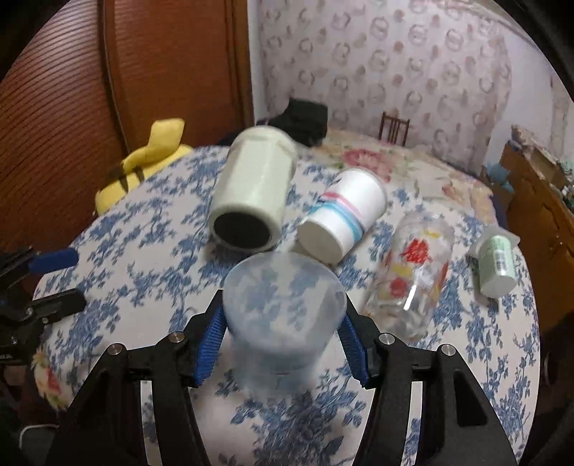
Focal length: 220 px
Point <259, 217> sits 17.8 cm from the camera.
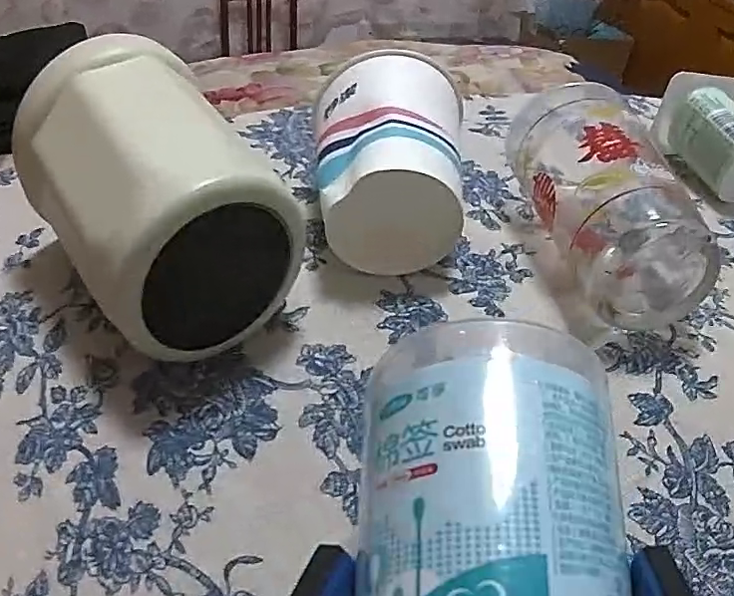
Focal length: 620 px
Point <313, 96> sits 109.7 cm from the camera.
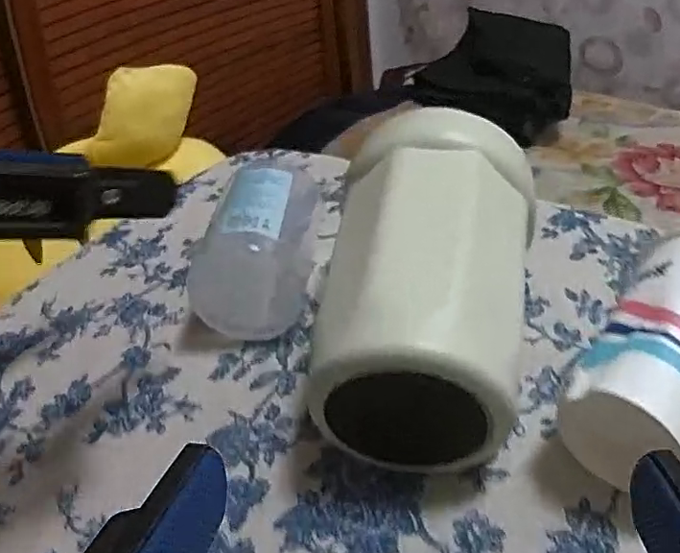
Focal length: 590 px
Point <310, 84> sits 121.8 cm from the camera.
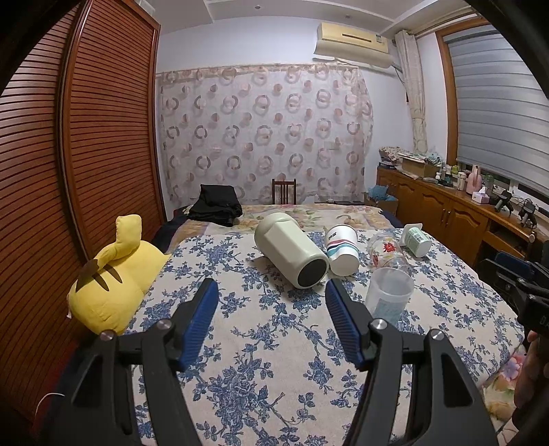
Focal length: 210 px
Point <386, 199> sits 181.6 cm from the camera.
